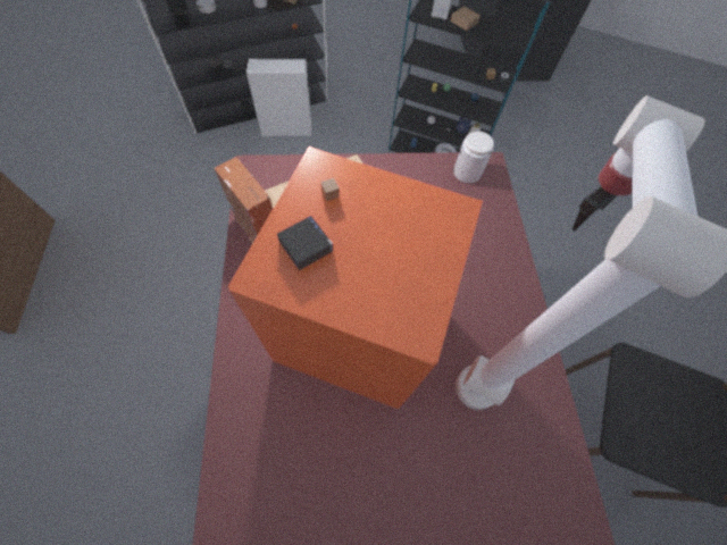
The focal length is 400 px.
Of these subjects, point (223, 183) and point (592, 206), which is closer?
point (592, 206)

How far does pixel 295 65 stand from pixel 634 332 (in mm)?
2246

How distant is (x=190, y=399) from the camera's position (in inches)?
69.84

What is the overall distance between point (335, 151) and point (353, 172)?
186.6cm

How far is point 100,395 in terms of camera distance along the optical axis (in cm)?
176.3

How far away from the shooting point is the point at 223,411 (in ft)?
2.977

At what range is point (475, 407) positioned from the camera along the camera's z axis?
0.913 m

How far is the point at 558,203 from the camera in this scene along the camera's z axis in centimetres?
236.7

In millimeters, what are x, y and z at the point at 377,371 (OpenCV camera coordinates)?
(25, 174, 697)

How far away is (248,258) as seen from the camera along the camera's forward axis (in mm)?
616

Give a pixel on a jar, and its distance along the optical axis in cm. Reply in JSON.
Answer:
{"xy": [474, 157], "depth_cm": 114.0}

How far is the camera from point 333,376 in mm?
865

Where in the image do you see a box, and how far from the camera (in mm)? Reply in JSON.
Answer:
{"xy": [244, 196], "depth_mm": 920}

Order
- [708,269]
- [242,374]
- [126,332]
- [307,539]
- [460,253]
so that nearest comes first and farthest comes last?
[708,269] → [460,253] → [307,539] → [242,374] → [126,332]

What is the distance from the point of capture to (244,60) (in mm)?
2336

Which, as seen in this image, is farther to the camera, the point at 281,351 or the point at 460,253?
the point at 281,351

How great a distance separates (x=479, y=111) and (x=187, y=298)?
1784 mm

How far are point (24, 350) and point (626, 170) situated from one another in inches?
93.59

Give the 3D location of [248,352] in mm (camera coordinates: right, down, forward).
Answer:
(-281, 195, 971)
